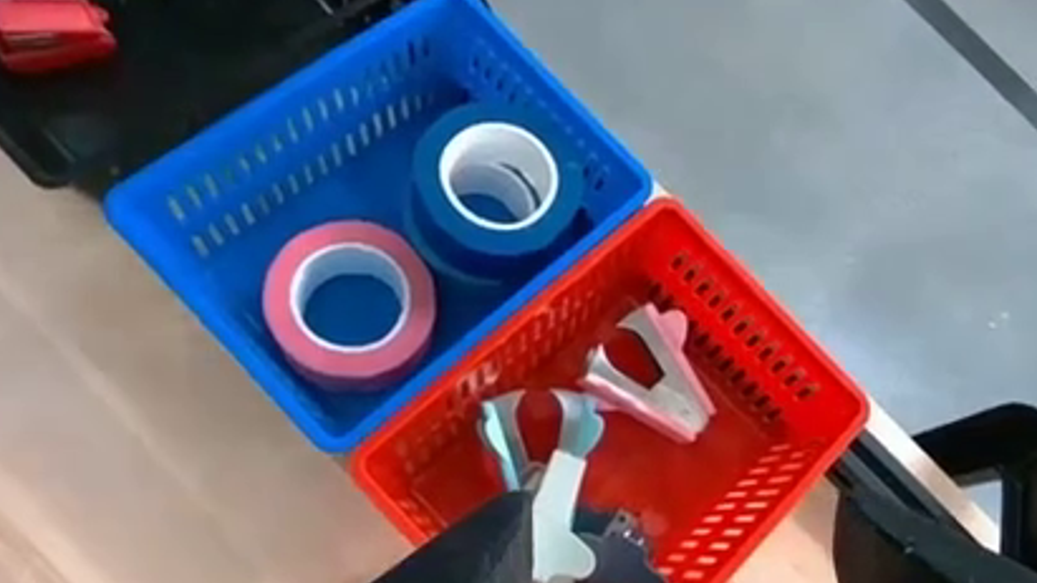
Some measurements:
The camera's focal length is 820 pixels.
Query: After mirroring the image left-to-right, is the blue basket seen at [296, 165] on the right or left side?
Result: right
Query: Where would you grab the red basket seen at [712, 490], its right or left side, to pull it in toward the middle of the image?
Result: left
